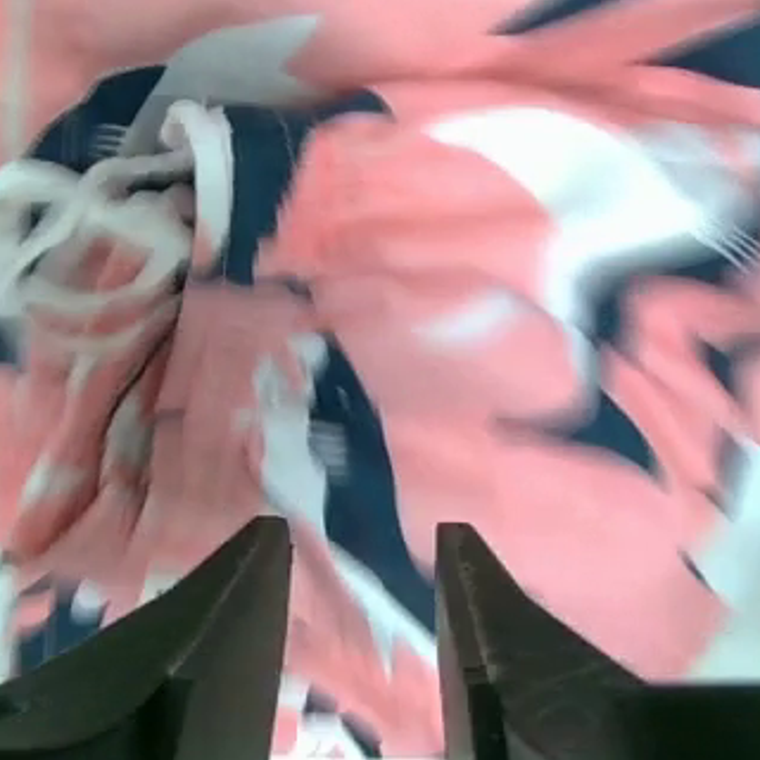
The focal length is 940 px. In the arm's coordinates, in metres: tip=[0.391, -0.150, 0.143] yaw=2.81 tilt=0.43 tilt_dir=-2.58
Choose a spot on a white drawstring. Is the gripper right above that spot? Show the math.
White drawstring: pixel (91, 238)
Where the gripper would land: (262, 299)
Offset right in the image ≈ -0.038 m
Offset up in the image ≈ 0.015 m
Image right, in the arm's axes = (cos(yaw), sin(yaw)) = (cos(2.81), sin(2.81)) = (-0.946, 0.326)
Image up, in the arm's axes = (-sin(yaw), cos(yaw)) = (-0.326, -0.946)
Move = offset right * image right + offset up * image up = -0.038 * (-0.946, 0.326) + 0.015 * (-0.326, -0.946) = (0.031, -0.027) m
New position = tip + move = (0.391, -0.150) + (0.031, -0.027) = (0.422, -0.177) m
Distance to move = sqrt(0.031^2 + (-0.027)^2) = 0.041 m
Lined up (within 0.02 m)? 0.041 >= 0.02, so no
